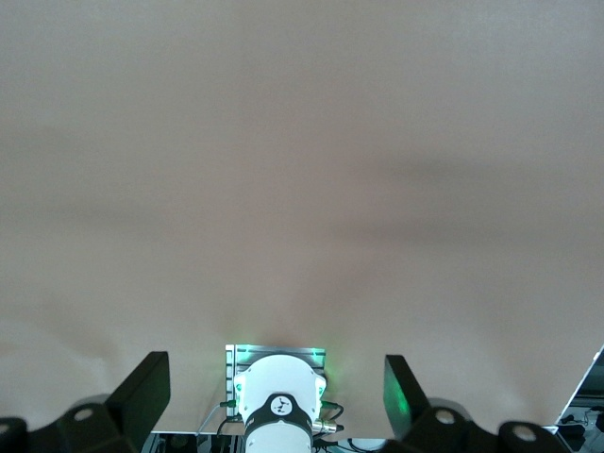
[request] Calculate the distance from the point at (261, 110) to the point at (296, 323). (in cm)
[reply] ~38.7cm
[request] From where this photo was taken, how far away is the point at (296, 323), in cm?
[reply] Maybe 68.8cm.
[request] Is the camera closer to the point at (397, 296) than to the point at (525, 37)? Return a boolean.
[reply] False
